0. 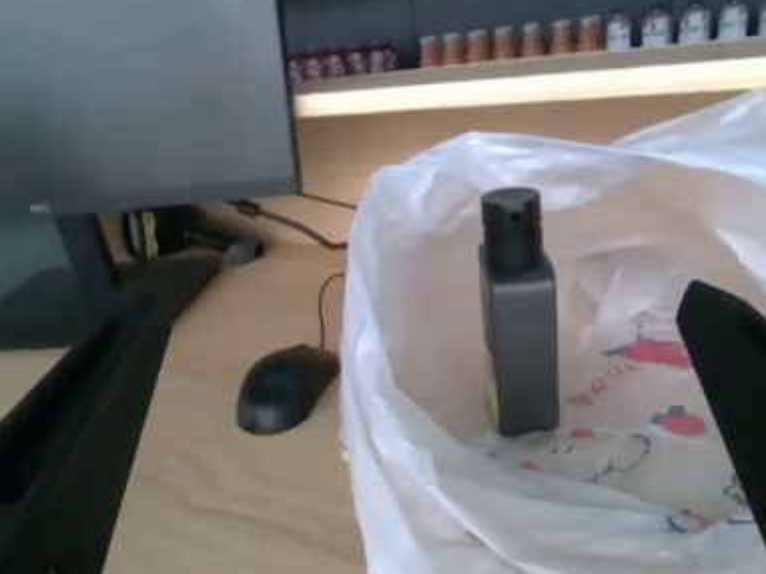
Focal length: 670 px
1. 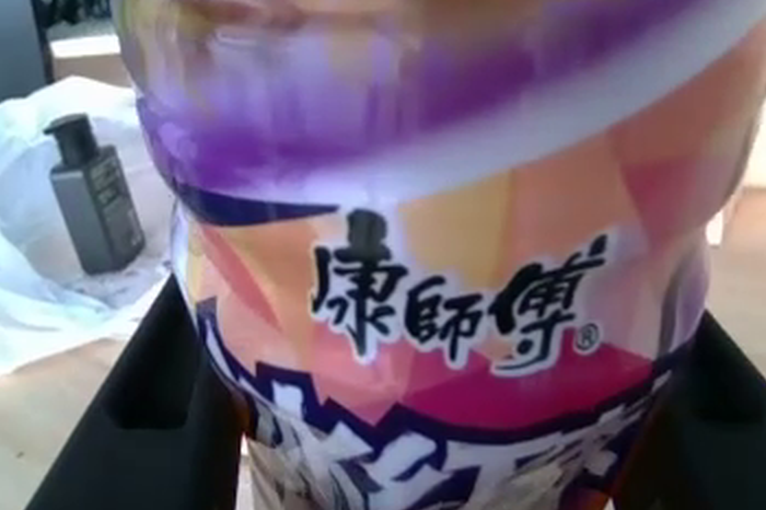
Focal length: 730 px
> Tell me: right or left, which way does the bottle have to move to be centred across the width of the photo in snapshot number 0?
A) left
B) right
A) left
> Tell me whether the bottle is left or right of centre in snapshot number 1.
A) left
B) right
A) left
